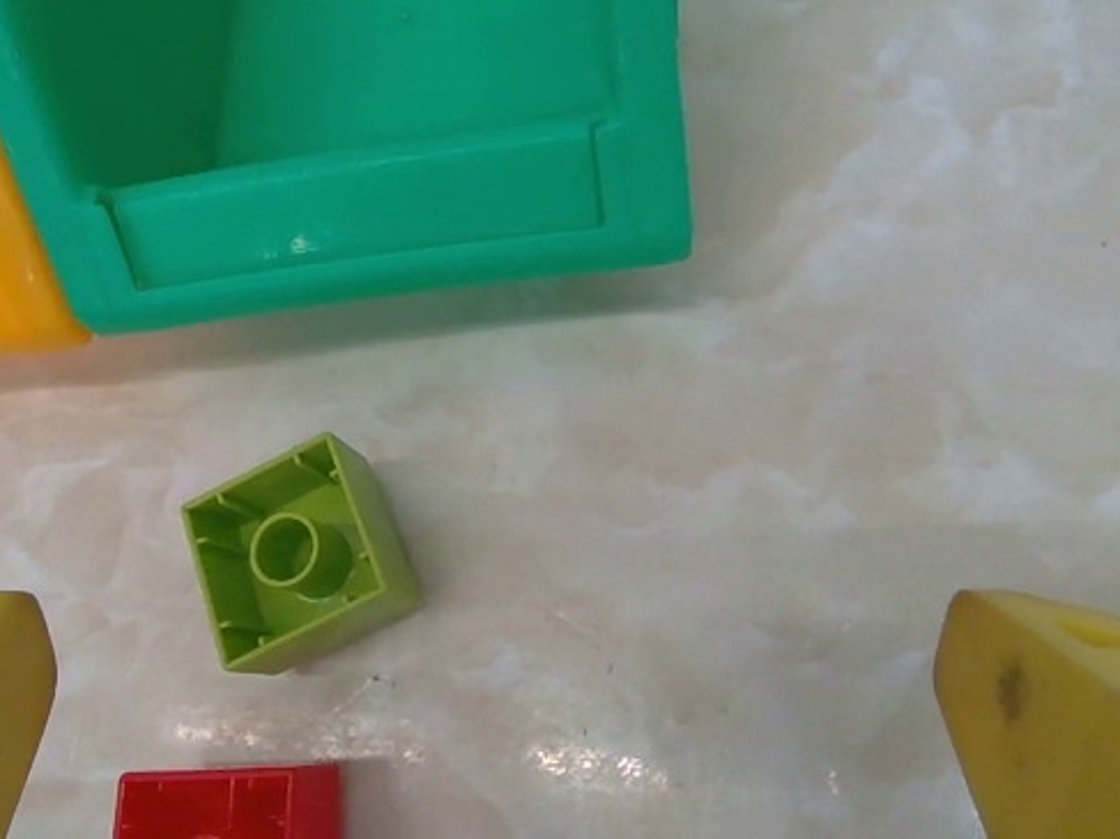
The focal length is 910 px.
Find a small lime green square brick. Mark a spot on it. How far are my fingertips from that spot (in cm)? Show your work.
Where the fingertips would meet: at (496, 638), depth ≈ 9.3 cm
Small lime green square brick: at (297, 550), depth ≈ 17.2 cm
Forward = object depth - fingertip depth = 17.2 - 9.3 = 7.9 cm
Right of the fingertips ≈ -3.7 cm
Down from the fingertips ≈ 1.3 cm
Distance = √(forward² + right² + down²) = √(7.9² + (-3.7)² + 1.3²) = 8.8 cm
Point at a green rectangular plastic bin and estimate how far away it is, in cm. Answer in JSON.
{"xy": [313, 10], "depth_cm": 24.1}
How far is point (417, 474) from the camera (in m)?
0.184
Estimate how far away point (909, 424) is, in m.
0.166
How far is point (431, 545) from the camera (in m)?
0.177
